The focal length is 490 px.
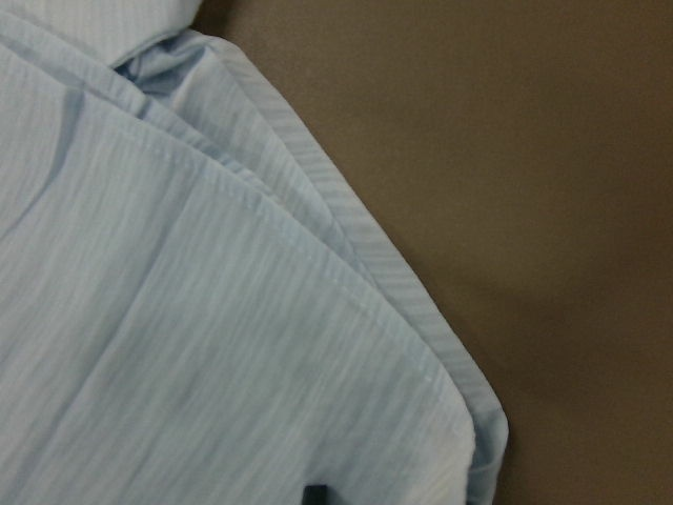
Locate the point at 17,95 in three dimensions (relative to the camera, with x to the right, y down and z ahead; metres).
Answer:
(-0.122, -0.059, 0.184)

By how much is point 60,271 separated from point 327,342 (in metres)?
0.101

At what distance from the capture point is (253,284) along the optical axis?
0.164m

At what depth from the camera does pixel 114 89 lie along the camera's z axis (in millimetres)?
175

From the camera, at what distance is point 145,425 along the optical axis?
16.6 cm

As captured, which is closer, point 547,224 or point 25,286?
point 547,224

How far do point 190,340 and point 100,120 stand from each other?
0.283ft

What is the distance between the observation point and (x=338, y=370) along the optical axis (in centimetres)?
15.7

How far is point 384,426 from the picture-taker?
15.3cm

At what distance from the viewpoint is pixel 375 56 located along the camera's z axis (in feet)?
0.537

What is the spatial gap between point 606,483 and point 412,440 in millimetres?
57

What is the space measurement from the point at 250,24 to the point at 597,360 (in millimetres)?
159

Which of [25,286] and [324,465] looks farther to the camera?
[25,286]

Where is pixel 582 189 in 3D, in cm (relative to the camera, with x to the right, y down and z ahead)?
(7.5, -1.9, 14.9)

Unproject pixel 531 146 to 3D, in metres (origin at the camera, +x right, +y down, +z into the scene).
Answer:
(0.061, -0.033, 0.153)

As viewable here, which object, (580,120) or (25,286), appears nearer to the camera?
(580,120)

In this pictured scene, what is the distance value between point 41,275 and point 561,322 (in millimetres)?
179

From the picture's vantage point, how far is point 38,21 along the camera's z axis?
0.186 metres

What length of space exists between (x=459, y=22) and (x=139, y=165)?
12.0cm

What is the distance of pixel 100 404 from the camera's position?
16.9 centimetres

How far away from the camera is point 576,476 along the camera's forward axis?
14.4 centimetres
